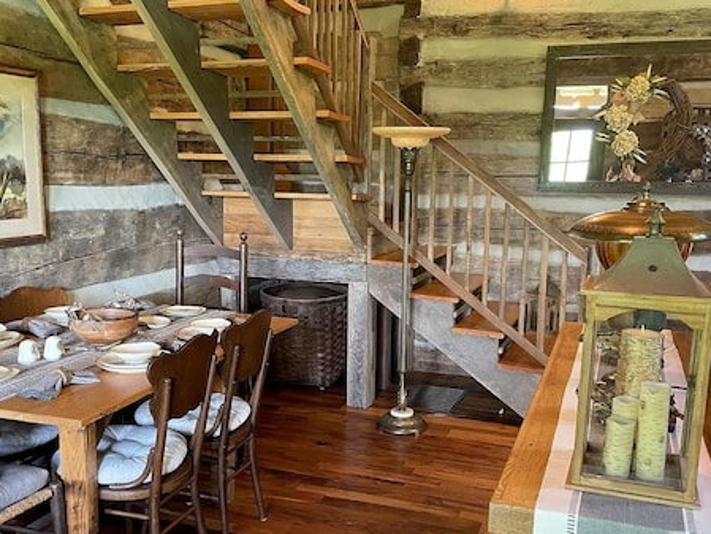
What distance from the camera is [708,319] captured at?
1.35 meters

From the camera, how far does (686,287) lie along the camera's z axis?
53.2 inches

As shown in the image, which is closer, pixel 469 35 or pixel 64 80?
pixel 64 80

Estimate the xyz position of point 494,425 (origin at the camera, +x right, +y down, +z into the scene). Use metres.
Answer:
(0.81, 0.92, 4.29)

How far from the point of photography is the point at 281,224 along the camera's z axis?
4.40m

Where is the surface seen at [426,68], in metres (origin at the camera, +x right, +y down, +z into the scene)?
(0.48, -1.36, 5.10)

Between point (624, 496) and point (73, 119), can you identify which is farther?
point (73, 119)

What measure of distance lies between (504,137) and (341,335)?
1726 millimetres

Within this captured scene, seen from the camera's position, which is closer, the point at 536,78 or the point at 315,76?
the point at 315,76

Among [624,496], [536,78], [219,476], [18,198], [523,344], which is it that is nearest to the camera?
[624,496]

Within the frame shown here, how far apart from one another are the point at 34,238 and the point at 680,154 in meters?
3.75

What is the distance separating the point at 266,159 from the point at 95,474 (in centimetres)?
218

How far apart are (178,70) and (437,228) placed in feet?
8.10

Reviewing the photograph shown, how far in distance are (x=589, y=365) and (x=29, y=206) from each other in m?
2.70

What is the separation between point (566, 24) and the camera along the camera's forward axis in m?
4.80

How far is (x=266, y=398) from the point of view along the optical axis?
465cm

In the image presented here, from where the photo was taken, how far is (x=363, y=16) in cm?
525

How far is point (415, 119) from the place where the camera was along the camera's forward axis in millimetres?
4235

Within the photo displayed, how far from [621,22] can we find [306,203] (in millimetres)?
2273

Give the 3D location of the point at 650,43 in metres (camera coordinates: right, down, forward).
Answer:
(1.81, -1.37, 4.64)

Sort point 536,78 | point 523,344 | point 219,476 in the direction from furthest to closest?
1. point 536,78
2. point 523,344
3. point 219,476

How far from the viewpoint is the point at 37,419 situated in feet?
6.66

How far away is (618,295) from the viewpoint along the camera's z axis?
4.48ft
